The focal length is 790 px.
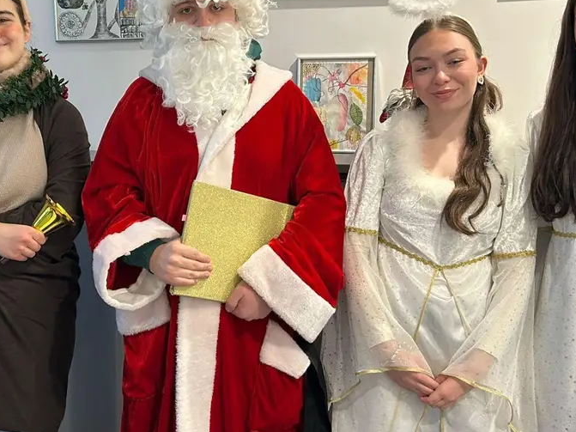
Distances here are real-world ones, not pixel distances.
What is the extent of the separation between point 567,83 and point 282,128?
671 millimetres

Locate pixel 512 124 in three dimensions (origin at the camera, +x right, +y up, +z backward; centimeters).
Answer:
(56, 23, -203)

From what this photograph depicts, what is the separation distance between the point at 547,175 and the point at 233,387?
882mm

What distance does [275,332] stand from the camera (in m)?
1.96

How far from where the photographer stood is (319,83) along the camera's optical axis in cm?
272

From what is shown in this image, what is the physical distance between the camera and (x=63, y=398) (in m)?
2.12

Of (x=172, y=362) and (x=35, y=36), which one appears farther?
(x=35, y=36)

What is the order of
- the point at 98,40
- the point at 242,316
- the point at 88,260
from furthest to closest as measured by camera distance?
the point at 98,40
the point at 88,260
the point at 242,316

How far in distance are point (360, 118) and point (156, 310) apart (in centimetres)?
109

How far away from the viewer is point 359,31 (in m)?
2.69

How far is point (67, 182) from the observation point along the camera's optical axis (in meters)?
2.05

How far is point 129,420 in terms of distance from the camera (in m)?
2.00

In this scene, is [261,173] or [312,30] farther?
[312,30]

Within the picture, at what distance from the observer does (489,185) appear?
194cm

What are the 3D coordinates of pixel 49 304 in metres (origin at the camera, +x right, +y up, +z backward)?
(-0.63, -0.23, -2.05)

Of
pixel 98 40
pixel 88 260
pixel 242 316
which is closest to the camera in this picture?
pixel 242 316

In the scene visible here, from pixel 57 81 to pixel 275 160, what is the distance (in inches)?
25.4

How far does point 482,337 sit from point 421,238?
26 centimetres

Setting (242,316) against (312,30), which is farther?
(312,30)

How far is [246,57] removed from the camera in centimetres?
205

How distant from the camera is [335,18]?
2.70 meters

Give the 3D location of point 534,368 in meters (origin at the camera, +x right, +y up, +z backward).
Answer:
(0.57, -0.35, -1.94)

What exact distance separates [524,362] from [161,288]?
89cm
